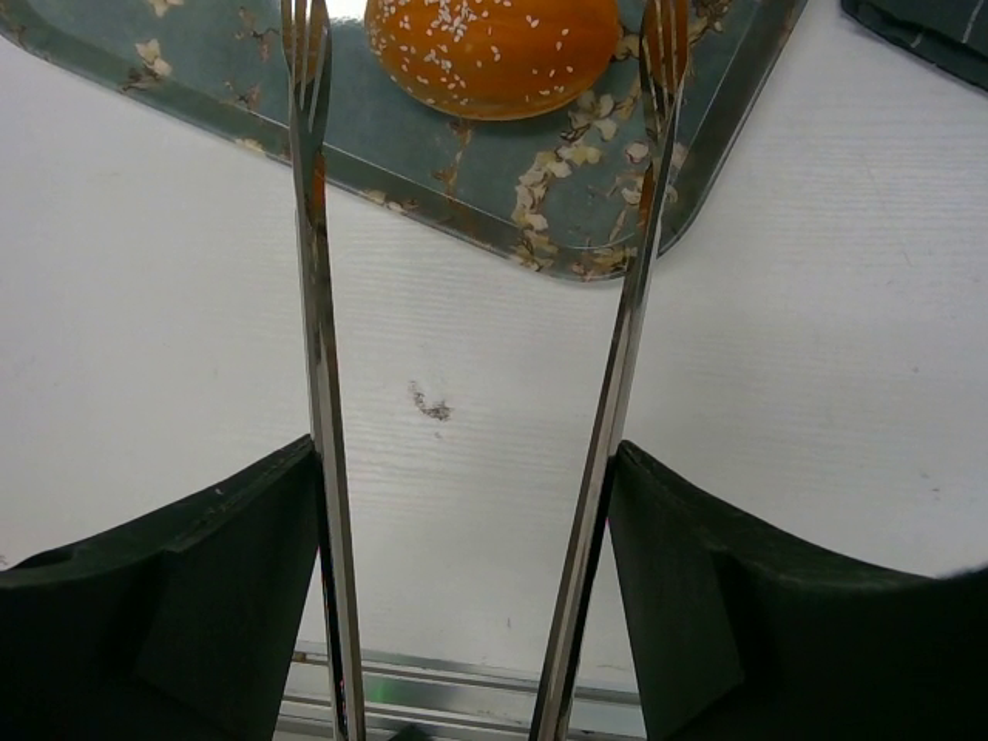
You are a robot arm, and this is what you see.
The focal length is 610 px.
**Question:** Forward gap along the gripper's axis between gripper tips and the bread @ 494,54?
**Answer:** approx. 112 millimetres

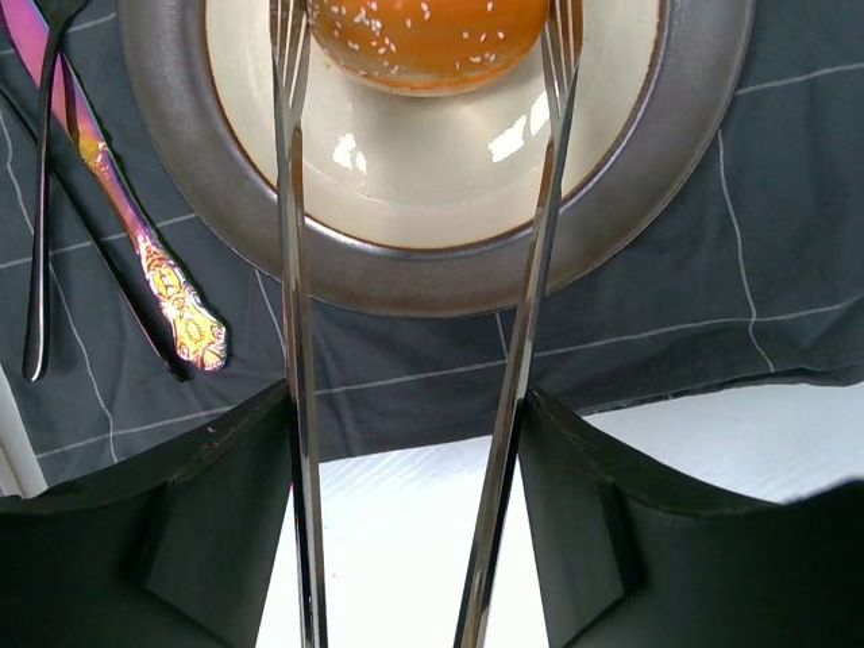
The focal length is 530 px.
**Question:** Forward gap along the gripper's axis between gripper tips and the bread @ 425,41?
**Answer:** approx. 85 millimetres

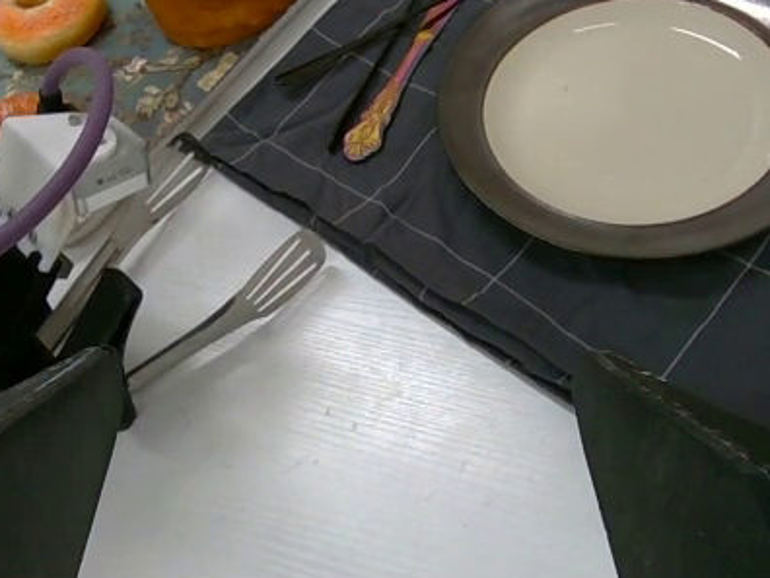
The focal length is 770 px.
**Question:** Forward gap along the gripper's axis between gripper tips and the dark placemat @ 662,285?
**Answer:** approx. 164 millimetres

